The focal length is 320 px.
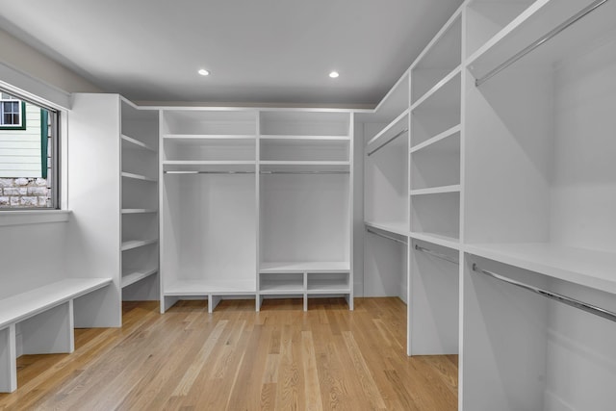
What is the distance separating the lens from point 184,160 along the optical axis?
12.7ft

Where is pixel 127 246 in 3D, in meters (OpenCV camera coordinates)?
(-1.80, 0.41, 3.18)

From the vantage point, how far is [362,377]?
212 centimetres

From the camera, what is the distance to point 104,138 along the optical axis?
2996 millimetres

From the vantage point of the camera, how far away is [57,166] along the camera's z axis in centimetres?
295

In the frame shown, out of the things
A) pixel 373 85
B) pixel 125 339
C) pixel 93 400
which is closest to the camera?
pixel 93 400

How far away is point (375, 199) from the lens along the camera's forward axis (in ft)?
12.9

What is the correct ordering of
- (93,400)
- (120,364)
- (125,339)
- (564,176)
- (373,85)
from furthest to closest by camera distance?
(373,85) → (125,339) → (120,364) → (93,400) → (564,176)

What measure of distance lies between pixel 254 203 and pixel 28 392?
247 centimetres

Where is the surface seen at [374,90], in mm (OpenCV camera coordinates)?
(750, -1284, 3578)

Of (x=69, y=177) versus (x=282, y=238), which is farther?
(x=282, y=238)

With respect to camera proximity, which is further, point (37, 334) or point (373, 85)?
point (373, 85)

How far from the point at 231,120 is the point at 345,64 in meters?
1.53

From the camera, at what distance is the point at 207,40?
2.48 meters

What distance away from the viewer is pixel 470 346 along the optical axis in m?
1.61

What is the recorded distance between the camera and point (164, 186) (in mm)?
3420

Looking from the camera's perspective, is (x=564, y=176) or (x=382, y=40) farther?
(x=382, y=40)

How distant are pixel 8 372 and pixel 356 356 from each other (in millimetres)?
2263

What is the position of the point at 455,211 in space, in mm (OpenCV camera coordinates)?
(1096, 43, 2367)

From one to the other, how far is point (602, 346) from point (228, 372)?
2069 millimetres

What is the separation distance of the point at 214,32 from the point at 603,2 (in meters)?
2.23

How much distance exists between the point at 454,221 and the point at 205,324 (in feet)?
7.98

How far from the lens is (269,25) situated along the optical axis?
2.28 meters
